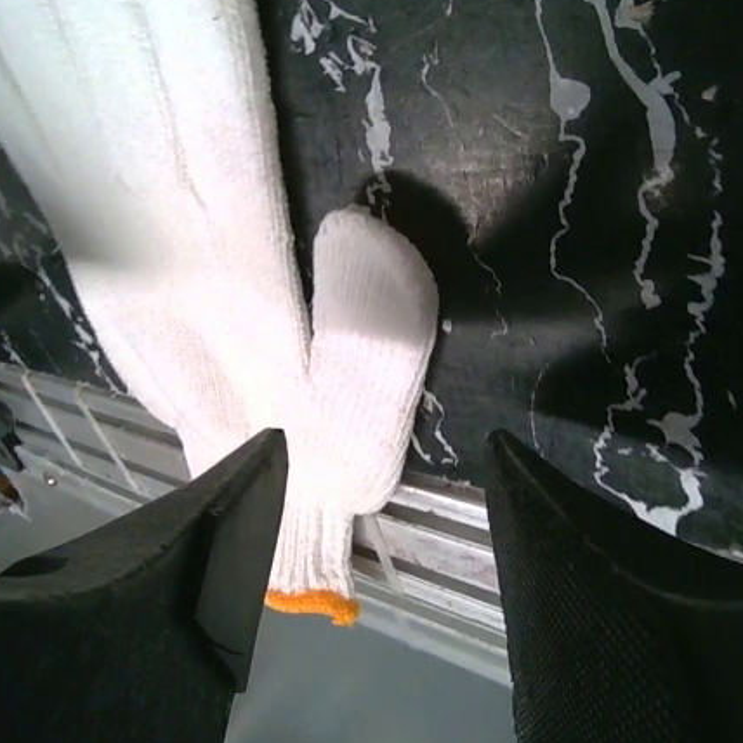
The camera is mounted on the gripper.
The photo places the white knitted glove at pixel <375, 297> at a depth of 15.4 cm.
